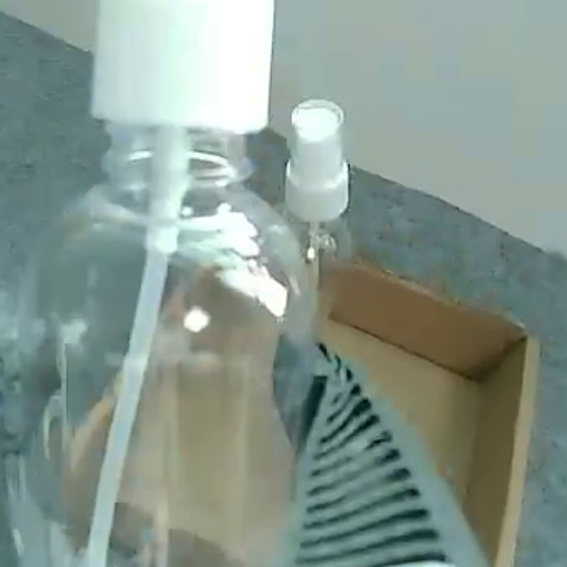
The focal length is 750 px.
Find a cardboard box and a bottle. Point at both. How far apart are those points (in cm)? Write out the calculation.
Cardboard box: at (456, 367), depth ≈ 35.6 cm
Bottle: at (317, 173), depth ≈ 25.8 cm
Difference in the image plane ≈ 12.0 cm
Depth difference = 35.6 − 25.8 = 9.8 cm
Straight-line distance = √(difference in the image plane² + depth difference²) = √(12.0² + 9.8²) = 15.5 cm
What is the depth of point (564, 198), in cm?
41.1
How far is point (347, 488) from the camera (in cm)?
9.3
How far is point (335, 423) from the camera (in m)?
0.104
